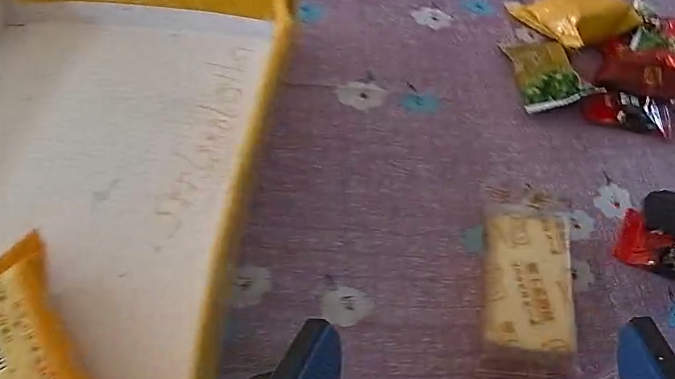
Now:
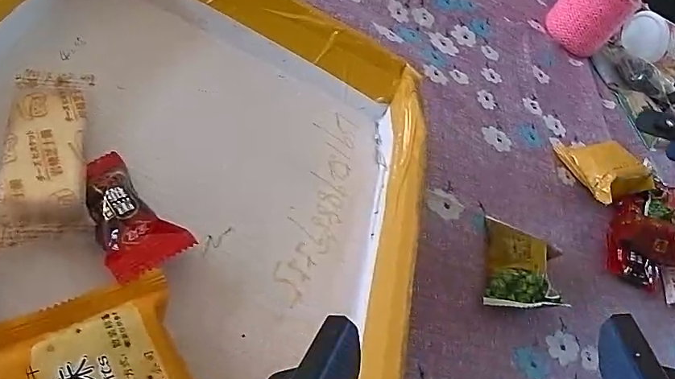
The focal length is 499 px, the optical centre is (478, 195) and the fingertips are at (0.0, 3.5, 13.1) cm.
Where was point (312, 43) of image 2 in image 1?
out of view
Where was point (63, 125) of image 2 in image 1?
out of view
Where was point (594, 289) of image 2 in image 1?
[579, 144]
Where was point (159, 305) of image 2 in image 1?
[34, 262]
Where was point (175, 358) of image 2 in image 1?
[47, 305]
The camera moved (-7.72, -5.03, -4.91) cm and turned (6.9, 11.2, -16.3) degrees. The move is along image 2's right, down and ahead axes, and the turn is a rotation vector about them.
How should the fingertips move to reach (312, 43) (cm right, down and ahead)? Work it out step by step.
Same point in image 1: out of view, so can't triangulate
Depth by eye ≈ 26.9 cm
Right of the camera ≈ -9.6 cm
Down from the camera ≈ -8.8 cm
From the fingertips = (right, down, depth) - fingertips = (-9.6, -8.8, 26.9) - (0.0, 3.5, 13.1) = (-9.6, -12.3, 13.8) cm
Would the fingertips close on that exact spot? no
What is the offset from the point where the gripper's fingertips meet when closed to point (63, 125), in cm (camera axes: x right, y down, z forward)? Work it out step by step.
Same point in image 1: out of view, so can't triangulate
Depth by eye ≈ 14.5 cm
Right of the camera ≈ -16.5 cm
Down from the camera ≈ -2.8 cm
From the fingertips = (right, down, depth) - fingertips = (-16.5, -2.8, 14.5) - (0.0, 3.5, 13.1) = (-16.5, -6.3, 1.4) cm
Would the fingertips close on that exact spot? no
